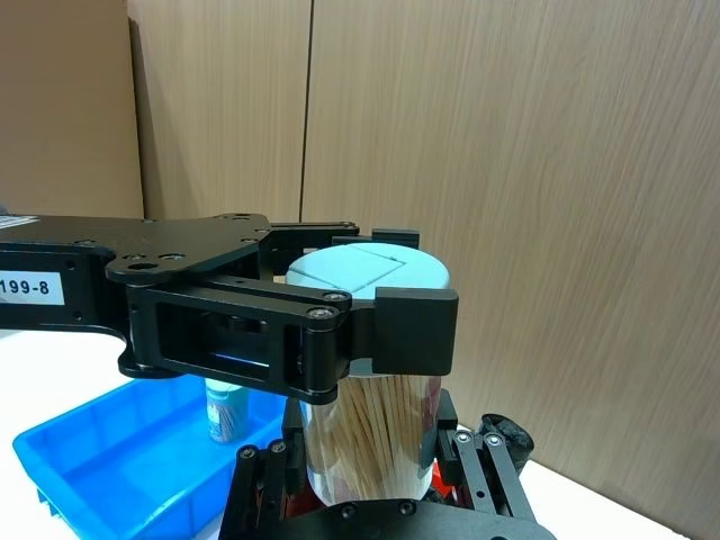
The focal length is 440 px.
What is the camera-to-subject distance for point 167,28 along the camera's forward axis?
0.730m

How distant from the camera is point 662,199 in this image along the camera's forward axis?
41.3cm

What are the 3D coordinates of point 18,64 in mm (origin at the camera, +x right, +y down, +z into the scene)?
(-508, -308, 658)

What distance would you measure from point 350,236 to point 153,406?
46.7cm

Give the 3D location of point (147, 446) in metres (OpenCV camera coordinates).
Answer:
(-0.245, 0.205, 0.513)

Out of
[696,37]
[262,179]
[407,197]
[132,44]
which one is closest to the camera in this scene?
[696,37]

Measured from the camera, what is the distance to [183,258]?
0.107 m

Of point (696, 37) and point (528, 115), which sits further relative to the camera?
point (528, 115)

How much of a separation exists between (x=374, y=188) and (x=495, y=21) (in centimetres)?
23.6

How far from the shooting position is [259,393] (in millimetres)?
544

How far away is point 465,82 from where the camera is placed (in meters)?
0.491

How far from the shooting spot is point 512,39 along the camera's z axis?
452mm

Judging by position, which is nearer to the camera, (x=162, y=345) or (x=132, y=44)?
(x=162, y=345)

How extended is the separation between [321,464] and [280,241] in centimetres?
8.1

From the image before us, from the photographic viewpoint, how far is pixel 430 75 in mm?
511

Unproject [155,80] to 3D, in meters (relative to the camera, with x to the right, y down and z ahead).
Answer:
(-0.360, -0.338, 0.781)

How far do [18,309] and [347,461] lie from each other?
0.324 ft

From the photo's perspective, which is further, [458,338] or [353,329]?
[458,338]

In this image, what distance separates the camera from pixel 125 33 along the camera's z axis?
76.9 centimetres

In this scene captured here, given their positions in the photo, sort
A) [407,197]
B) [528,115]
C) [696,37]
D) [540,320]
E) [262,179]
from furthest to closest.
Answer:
[262,179]
[407,197]
[540,320]
[528,115]
[696,37]

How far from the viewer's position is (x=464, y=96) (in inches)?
19.49

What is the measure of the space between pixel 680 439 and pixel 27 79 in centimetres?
98.8

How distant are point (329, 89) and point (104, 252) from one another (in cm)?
53.5
